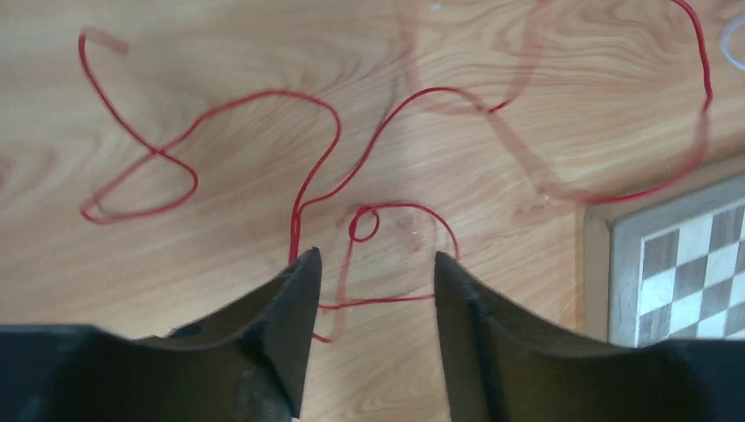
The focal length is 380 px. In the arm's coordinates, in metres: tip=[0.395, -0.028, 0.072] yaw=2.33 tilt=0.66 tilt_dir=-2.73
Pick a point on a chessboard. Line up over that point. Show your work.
Chessboard: at (663, 285)
Going straight down, the gripper lands at: (346, 216)
Offset right in the picture ≈ 0.226 m
Offset up in the picture ≈ -0.060 m
Picture right, in the arm's axes = (cos(yaw), sin(yaw)) = (cos(2.33), sin(2.33)) = (-0.688, 0.725)
Picture up, in the arm's axes = (-sin(yaw), cos(yaw)) = (-0.725, -0.688)
Move = offset right × picture right + offset up × picture up = 0.226 × (-0.688, 0.725) + (-0.060) × (-0.725, -0.688) = (-0.112, 0.205) m
Target = tip + move = (0.395, -0.028) + (-0.112, 0.205) = (0.283, 0.177) m
Distance to move = √((-0.112)² + 0.205²) = 0.234 m
Lined up to begin with (within 0.02 m)? 0.234 ≥ 0.02, so no
